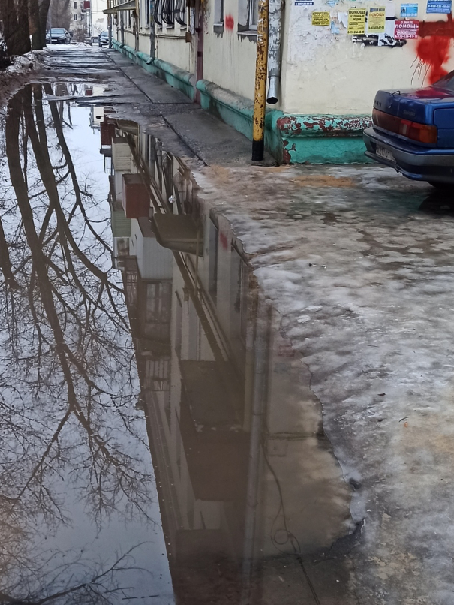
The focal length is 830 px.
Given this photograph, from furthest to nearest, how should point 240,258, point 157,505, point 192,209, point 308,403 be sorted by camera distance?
point 192,209 > point 240,258 > point 308,403 > point 157,505

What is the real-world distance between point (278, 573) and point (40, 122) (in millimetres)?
14057

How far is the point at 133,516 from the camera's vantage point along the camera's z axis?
3.47 metres

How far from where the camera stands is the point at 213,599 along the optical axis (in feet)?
9.78

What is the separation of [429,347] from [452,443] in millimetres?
1143

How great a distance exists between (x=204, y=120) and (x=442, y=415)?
40.0ft

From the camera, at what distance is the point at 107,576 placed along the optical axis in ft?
10.1

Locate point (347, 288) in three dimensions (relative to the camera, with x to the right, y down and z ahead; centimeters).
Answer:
(88, -10, 609)

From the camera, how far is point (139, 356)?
506cm

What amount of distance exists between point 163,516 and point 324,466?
0.82 metres

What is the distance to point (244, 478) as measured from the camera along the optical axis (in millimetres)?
3763

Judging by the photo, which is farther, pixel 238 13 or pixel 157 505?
pixel 238 13

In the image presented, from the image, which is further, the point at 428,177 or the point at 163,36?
the point at 163,36

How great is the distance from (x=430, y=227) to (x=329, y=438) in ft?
14.3

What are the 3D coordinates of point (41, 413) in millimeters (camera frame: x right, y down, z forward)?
(-966, 581, 4264)

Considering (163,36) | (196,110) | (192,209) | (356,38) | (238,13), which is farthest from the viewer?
(163,36)

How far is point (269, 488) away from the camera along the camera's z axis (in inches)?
145

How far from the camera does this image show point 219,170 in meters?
10.7

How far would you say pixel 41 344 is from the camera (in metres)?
5.18

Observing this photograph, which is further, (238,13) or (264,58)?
(238,13)

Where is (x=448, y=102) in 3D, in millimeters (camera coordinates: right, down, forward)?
(2086, -1889, 7900)

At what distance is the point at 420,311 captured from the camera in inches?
221

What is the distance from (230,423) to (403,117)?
4995 mm
